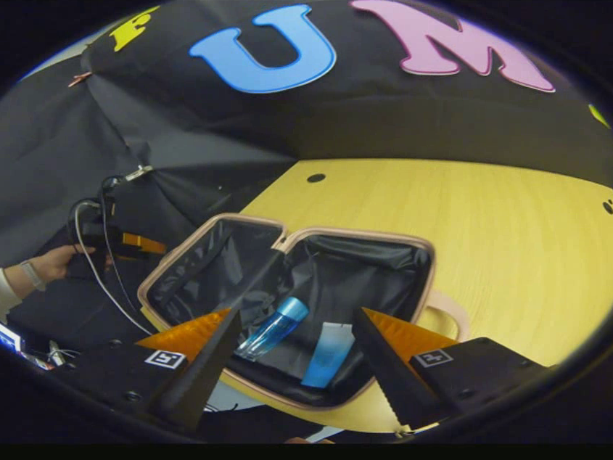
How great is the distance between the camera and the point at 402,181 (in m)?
0.487

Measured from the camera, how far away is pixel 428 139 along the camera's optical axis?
43.3cm

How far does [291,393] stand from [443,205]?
1.515 ft

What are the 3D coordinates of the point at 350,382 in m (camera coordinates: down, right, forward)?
(0.204, 0.059, 0.194)

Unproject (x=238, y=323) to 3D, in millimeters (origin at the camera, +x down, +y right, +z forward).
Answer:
(73, -46, 133)

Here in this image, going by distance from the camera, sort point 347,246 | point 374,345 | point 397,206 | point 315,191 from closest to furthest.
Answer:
point 374,345
point 347,246
point 397,206
point 315,191

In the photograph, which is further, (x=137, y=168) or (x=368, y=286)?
(x=137, y=168)

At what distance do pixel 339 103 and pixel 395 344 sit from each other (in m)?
0.537

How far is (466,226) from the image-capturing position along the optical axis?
33.4 cm

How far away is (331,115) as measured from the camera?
1.572ft

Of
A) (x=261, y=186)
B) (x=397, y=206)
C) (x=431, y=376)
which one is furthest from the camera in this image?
(x=261, y=186)

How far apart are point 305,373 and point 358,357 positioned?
0.237 feet

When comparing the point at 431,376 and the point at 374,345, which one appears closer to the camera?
the point at 431,376

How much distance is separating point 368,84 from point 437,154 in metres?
0.271

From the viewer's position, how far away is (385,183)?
0.499 m

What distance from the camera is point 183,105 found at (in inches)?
18.02

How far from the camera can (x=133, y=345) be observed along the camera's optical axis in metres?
0.060

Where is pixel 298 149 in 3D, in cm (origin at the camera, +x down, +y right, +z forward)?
(-27.7, -2.0, 62.2)

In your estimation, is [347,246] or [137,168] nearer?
[347,246]

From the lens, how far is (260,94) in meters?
0.444

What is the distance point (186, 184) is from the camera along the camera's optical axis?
1.977 feet

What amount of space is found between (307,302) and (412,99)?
0.515 meters
